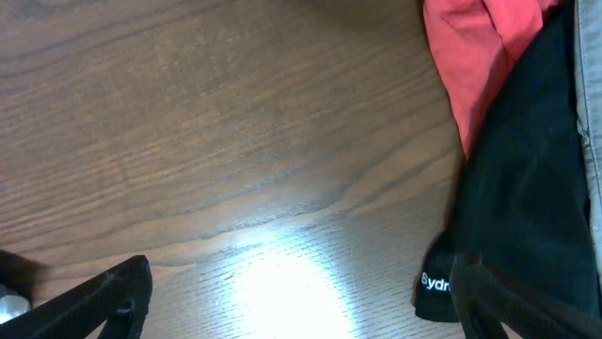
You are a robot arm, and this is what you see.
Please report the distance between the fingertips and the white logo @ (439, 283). 20.4 centimetres
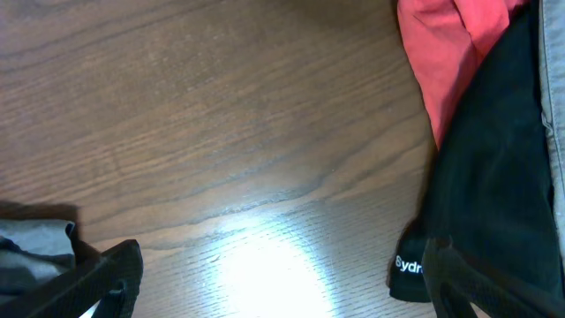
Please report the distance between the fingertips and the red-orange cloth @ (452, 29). 22.9 centimetres
